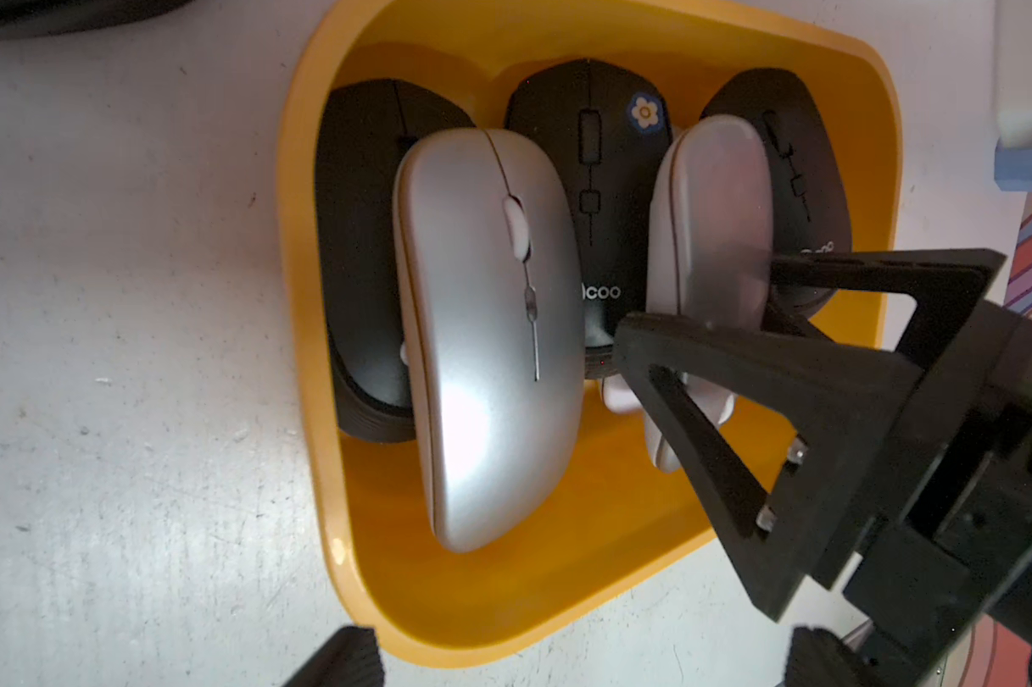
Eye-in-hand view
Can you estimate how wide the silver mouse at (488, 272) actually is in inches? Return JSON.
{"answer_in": 1.9}
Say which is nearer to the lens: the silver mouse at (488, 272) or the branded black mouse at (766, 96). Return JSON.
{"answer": "silver mouse"}
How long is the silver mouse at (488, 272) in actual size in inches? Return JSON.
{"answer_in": 4.0}
